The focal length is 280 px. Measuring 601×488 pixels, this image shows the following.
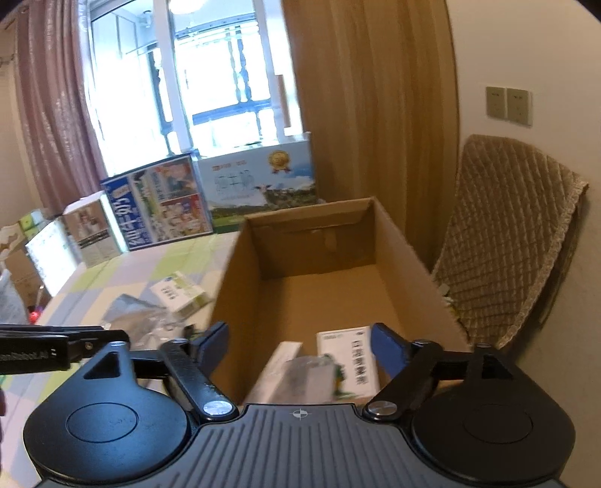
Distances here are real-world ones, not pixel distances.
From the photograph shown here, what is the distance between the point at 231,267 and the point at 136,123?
9.500 feet

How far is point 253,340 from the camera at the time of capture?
380 mm

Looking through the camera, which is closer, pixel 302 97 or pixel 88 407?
pixel 88 407

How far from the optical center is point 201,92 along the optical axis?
263.7cm

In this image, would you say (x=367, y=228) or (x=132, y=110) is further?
(x=132, y=110)

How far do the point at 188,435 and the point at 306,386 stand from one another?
233 mm

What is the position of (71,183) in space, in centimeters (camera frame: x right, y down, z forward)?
(-154.2, -51.2, 138.7)

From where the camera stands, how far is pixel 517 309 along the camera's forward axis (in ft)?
1.630

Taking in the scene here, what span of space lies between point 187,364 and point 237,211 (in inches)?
24.70

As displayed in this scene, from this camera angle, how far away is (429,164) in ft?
2.558

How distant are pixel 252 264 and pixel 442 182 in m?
0.709

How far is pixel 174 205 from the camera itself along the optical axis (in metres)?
0.656

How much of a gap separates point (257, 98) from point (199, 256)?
286.2 centimetres

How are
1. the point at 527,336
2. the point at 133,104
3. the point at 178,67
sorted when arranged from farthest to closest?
the point at 133,104, the point at 178,67, the point at 527,336

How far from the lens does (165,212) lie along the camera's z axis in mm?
663

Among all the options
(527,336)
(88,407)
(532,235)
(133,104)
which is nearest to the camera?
(88,407)

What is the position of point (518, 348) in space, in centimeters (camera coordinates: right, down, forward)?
(62.4, 25.5, 59.0)

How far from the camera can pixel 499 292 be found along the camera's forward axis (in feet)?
1.874

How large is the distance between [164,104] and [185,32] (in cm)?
112.8

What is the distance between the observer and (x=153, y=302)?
1.649 ft

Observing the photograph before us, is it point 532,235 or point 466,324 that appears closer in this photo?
point 532,235

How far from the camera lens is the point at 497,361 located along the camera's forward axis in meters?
0.069

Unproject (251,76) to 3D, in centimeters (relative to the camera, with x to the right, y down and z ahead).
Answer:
(-53.8, -207.1, 266.1)
